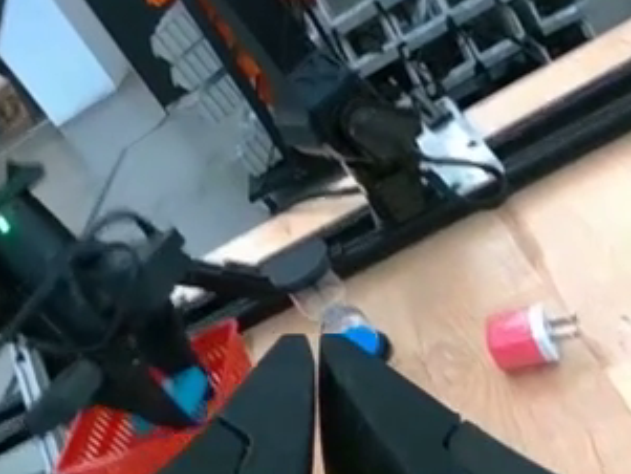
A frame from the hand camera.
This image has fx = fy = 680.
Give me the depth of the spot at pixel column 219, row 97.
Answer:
2.722 meters
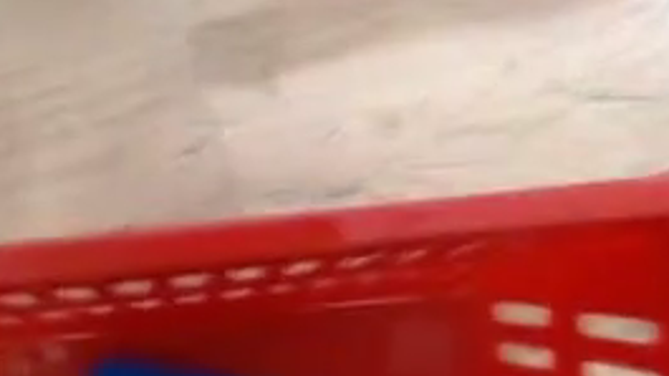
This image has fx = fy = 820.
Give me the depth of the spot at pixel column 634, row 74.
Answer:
0.155 meters
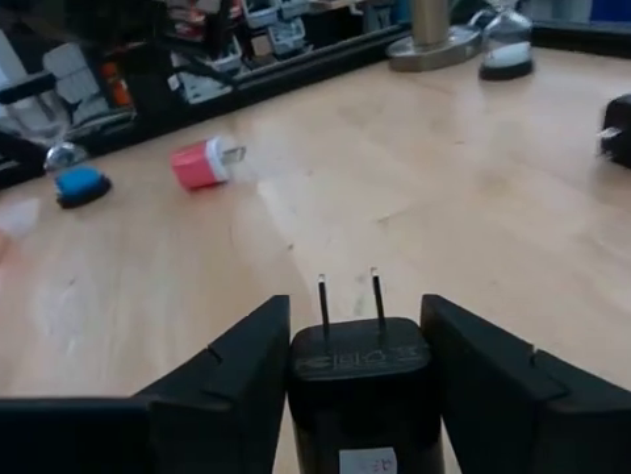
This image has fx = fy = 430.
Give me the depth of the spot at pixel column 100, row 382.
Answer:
0.177 meters
